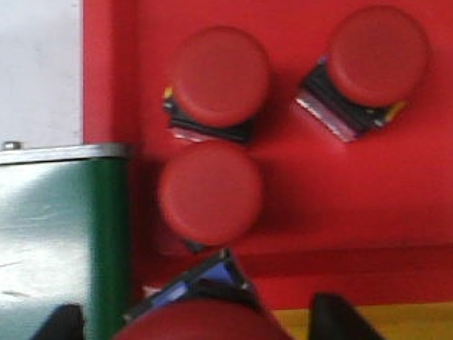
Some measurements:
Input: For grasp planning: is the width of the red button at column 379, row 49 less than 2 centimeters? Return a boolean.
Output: false
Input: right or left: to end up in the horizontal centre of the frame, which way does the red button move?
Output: left
